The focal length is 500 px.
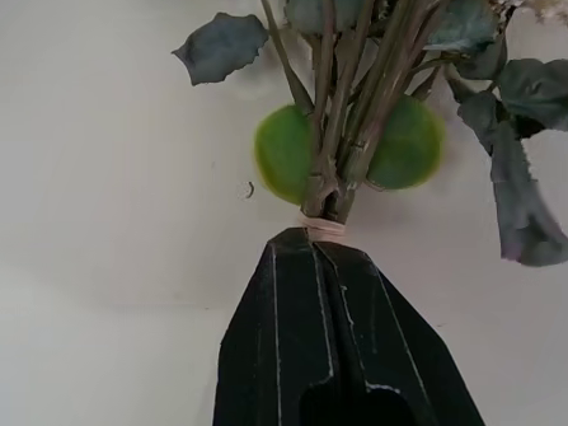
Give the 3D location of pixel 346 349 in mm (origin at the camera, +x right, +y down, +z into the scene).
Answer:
(8, 18, 66)

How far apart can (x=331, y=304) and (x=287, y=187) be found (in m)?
0.049

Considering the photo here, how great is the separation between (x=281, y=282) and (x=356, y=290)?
1.1 centimetres

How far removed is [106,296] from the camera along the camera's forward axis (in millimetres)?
126

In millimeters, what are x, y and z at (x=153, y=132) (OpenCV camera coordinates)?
(-34, -21, 131)

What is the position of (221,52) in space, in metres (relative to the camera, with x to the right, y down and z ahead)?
(-0.015, -0.039, 0.120)

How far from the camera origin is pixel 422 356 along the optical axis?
6.5 centimetres

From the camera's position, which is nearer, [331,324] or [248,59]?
[331,324]

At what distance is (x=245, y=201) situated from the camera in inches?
5.15

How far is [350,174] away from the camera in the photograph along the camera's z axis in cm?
11.0

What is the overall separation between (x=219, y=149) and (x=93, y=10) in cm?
5.1

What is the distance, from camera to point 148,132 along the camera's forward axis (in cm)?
13.1

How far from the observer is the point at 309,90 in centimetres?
13.2

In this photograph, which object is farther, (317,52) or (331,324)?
(317,52)

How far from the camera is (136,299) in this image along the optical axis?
12.7 centimetres

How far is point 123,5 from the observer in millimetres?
133

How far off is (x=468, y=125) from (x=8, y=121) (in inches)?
4.60

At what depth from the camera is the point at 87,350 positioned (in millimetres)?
125

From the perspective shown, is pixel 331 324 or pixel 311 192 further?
pixel 311 192

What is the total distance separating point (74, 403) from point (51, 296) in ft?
0.089

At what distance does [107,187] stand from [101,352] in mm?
42
